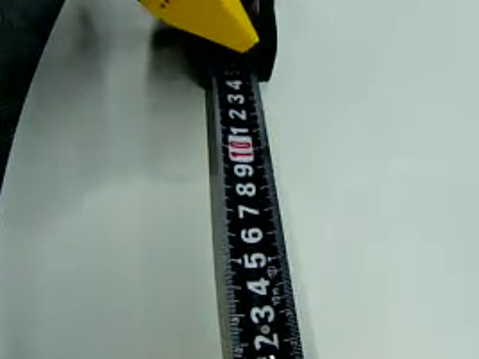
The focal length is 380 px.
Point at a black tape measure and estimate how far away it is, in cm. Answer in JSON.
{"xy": [254, 279], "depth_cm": 12.9}
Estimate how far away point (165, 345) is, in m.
0.132
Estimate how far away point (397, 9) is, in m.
0.221
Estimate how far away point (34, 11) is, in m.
0.230
